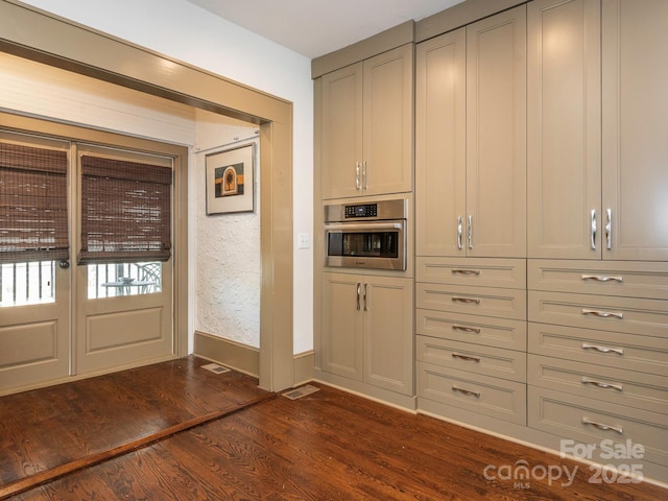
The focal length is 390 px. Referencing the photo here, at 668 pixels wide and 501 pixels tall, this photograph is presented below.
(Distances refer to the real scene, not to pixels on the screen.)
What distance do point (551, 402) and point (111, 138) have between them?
3.97m

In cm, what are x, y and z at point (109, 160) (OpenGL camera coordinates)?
(-205, 82, -359)

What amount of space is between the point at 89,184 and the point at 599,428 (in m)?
4.12

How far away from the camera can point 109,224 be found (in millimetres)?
3578

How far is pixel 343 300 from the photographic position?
3.21 metres

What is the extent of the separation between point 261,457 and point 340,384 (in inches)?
43.6

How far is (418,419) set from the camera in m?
2.70

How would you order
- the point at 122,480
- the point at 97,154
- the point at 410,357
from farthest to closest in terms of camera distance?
the point at 97,154
the point at 410,357
the point at 122,480

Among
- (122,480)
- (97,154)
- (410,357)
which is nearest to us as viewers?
(122,480)

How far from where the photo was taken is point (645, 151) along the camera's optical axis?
1.97m

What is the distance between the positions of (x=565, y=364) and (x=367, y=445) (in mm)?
1221

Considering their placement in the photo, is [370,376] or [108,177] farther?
[108,177]

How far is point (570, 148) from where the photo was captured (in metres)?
2.19

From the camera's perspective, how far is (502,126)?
2.43 metres

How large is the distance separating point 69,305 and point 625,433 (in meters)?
4.06

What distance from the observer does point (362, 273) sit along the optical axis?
3.09 meters

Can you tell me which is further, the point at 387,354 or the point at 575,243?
the point at 387,354

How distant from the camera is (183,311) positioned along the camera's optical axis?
4.09m

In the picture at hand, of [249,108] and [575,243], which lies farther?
[249,108]

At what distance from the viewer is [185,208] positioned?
4102 mm

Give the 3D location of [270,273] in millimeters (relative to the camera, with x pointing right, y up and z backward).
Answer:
(-496, -184, -3096)

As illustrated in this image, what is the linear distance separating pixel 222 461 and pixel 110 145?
290 centimetres

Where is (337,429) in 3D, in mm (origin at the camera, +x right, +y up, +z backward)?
(24, -1153, -2541)
